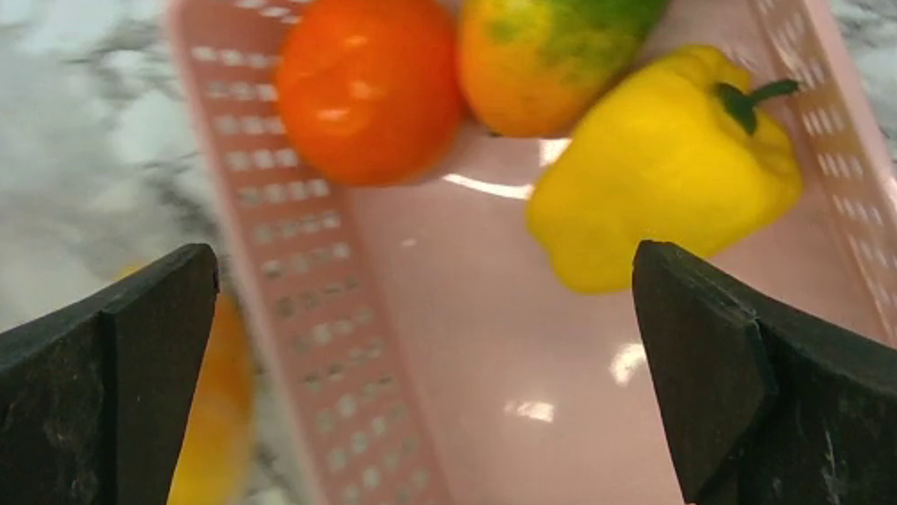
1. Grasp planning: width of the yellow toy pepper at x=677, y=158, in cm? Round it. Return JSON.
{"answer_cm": 6}
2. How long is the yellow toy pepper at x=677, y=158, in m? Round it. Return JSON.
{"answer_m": 0.09}
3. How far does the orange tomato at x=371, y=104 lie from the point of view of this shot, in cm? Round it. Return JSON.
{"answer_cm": 27}
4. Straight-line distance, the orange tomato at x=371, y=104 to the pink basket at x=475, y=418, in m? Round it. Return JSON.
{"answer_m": 0.15}
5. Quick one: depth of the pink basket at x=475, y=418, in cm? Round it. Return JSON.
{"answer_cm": 32}
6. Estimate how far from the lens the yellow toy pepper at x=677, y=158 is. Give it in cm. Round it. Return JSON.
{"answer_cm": 21}
